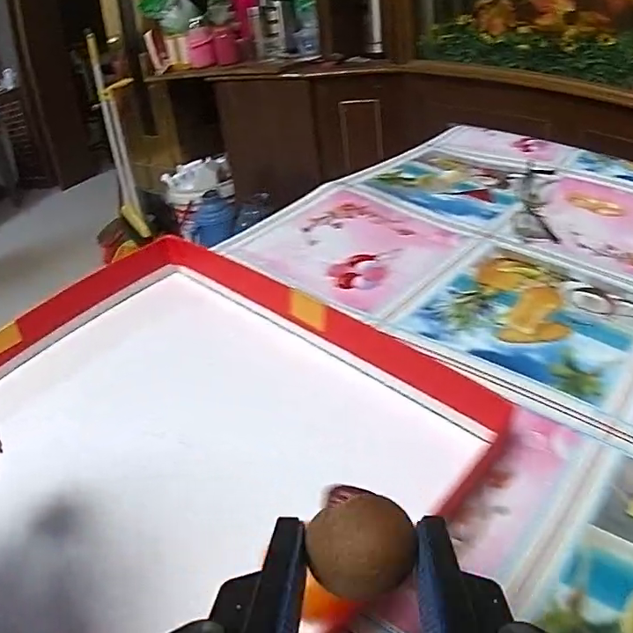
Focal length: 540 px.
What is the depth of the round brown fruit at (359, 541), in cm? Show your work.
Actual size ≈ 2.1 cm
Edge pixels: (343, 501), (381, 594)
Size in the image = √((381 − 343)² + (594 − 501)²) = 100 px
Distance from the camera = focal length × actual size / size in the image = 540 × 2.1 / 100 = 11.3 cm
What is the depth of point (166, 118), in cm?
174.3
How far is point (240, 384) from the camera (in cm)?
26.0
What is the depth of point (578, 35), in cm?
91.6
